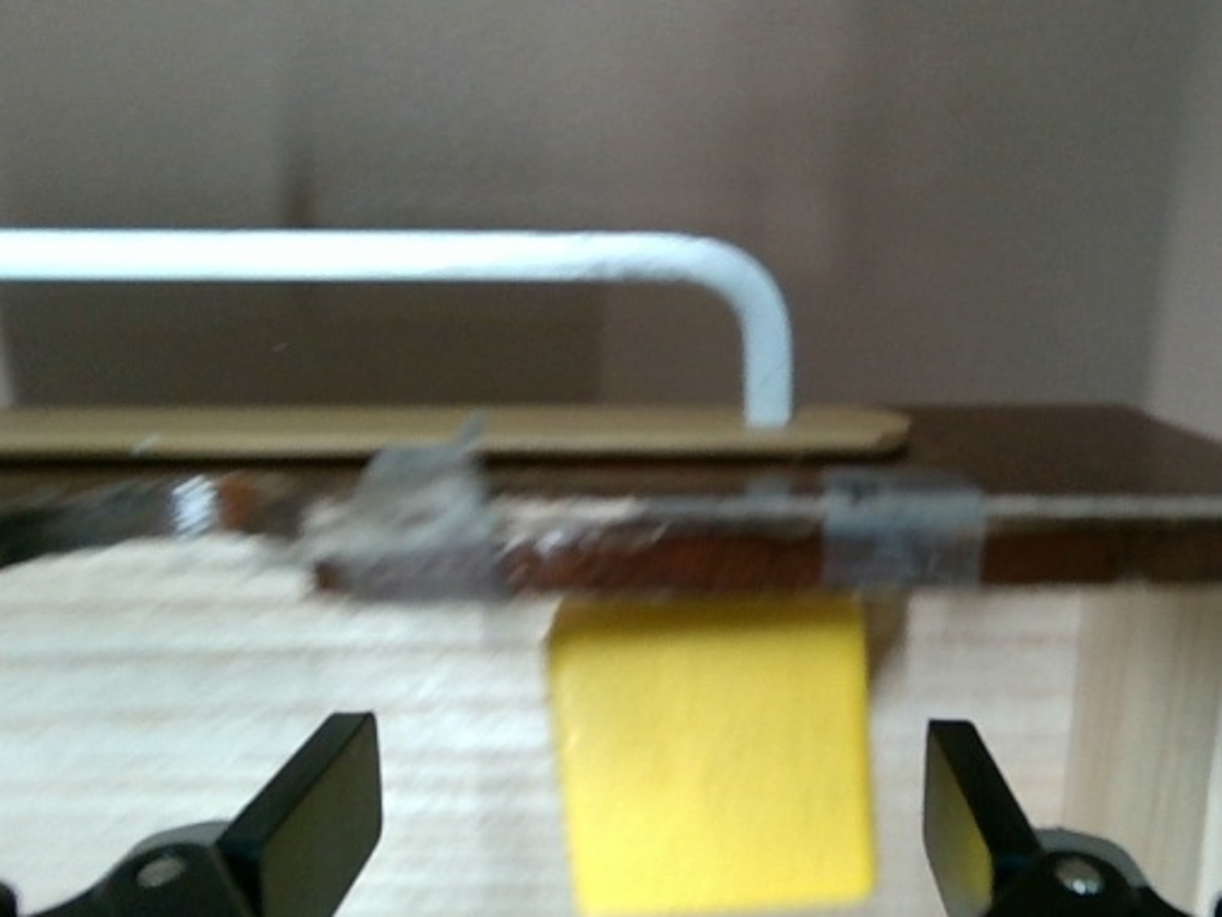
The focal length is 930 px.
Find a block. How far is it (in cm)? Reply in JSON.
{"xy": [711, 759], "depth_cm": 14.4}
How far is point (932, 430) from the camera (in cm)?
16.5
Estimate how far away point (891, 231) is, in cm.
28.5
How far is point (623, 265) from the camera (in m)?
0.146
